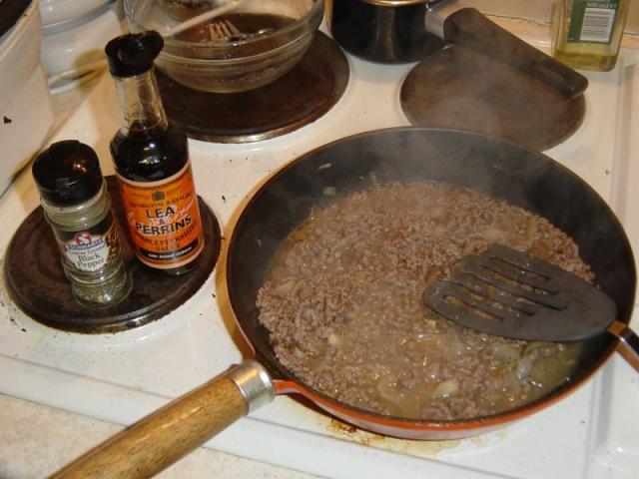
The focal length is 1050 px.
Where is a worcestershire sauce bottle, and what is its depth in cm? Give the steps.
Location: (152, 162)
Edges: (128, 36), (174, 273)
Size in pixels = √((174 - 128)² + (273 - 36)²) = 241 px
Physical size ≈ 16.0 cm
Distance from the camera = focal length × physical size / size in pixels = 1050 × 16.0 / 241 = 69.7 cm
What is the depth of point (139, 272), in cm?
76.2
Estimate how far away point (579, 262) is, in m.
0.77
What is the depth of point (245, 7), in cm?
94.8
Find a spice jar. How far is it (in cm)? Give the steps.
Location: (82, 223)
Edges: (58, 143), (106, 304)
Size in pixels = √((106 - 58)² + (304 - 143)²) = 168 px
Physical size ≈ 11.0 cm
Distance from the camera = focal length × physical size / size in pixels = 1050 × 11.0 / 168 = 68.8 cm
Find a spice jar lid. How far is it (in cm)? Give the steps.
Location: (67, 173)
Edges: (33, 177), (100, 171)
Size in pixels = √((100 - 33)² + (177 - 171)²) = 67 px
Physical size ≈ 4.2 cm
Distance from the camera = focal length × physical size / size in pixels = 1050 × 4.2 / 67 = 65.8 cm
